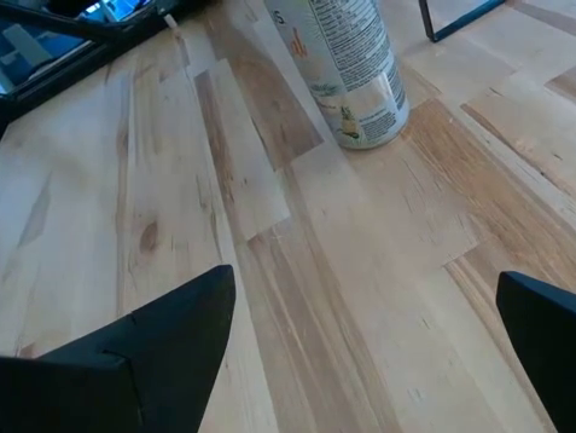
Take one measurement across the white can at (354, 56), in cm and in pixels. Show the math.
Actual size ≈ 5.2 cm
Opposite edges: (306, 80), (387, 41)
Size in the image = √((387 − 306)² + (80 − 41)²) = 90 px
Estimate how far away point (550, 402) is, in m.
0.088
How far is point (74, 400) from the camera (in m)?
0.045
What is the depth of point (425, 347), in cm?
17.6
